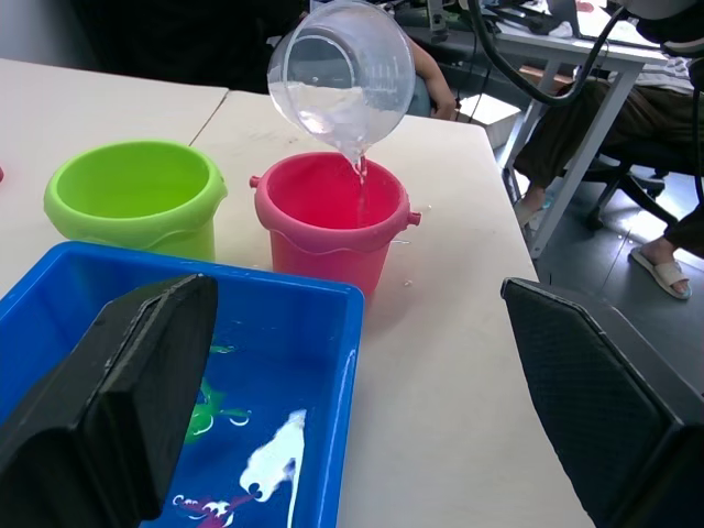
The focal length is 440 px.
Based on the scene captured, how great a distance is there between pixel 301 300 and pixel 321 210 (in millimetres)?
133

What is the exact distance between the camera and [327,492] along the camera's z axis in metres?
0.176

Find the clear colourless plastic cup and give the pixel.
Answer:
(341, 76)

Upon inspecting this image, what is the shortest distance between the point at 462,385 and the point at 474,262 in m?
0.156

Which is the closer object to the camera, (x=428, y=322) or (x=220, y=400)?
(x=220, y=400)

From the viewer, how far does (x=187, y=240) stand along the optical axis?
0.971 ft

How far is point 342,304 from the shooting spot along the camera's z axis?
0.254 metres

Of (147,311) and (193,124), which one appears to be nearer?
(147,311)

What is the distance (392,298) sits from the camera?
382 millimetres

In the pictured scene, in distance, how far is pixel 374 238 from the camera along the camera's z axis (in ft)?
0.972

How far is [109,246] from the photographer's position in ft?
0.877

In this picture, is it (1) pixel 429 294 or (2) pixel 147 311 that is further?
(1) pixel 429 294

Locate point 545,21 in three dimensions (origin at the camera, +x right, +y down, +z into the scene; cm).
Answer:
(51.9, -61.7, 106.7)

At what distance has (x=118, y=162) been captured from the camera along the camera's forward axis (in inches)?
13.10

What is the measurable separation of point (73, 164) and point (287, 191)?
15.4cm

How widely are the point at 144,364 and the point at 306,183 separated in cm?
30.6

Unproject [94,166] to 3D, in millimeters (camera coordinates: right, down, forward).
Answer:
(-186, -73, 321)

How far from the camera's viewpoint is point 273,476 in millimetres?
234
